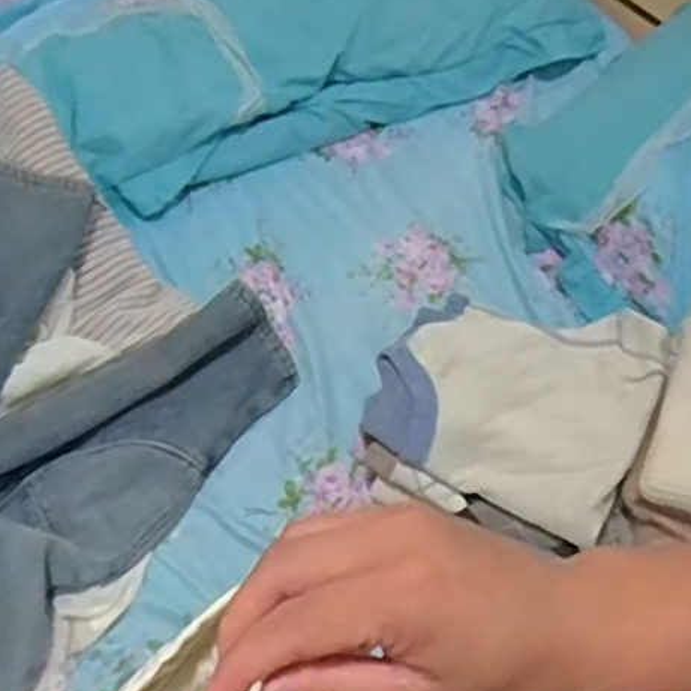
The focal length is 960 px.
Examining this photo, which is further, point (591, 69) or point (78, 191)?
point (591, 69)

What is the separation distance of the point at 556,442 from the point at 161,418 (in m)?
0.386

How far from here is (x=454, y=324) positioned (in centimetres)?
91.8

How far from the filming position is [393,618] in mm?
281

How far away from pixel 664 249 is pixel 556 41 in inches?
15.03

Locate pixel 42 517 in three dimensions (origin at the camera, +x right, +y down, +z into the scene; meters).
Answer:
(-0.275, 0.157, 0.909)

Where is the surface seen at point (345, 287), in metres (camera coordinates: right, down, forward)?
(0.000, -0.068, 1.103)

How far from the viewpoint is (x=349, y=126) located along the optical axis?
1.214m

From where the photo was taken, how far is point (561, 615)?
305 mm

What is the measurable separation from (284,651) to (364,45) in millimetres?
1039

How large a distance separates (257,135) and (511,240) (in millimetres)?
343

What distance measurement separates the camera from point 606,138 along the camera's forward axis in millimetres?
1135

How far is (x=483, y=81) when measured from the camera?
1242mm

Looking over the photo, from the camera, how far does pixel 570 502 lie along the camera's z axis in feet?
2.773

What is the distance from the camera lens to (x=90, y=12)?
1.172 m

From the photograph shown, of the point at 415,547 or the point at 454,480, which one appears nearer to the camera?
the point at 415,547

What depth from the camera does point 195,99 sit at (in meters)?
1.147

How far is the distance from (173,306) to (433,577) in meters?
0.792

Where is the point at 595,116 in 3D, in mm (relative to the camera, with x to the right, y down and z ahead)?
(318, -291, 1181)

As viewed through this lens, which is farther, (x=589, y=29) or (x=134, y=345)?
(x=589, y=29)

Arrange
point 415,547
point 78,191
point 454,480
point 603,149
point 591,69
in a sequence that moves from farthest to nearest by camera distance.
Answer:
point 591,69, point 603,149, point 78,191, point 454,480, point 415,547

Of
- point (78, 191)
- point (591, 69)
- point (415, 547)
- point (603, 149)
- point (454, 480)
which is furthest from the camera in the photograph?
point (591, 69)

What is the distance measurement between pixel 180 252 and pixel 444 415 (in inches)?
15.42
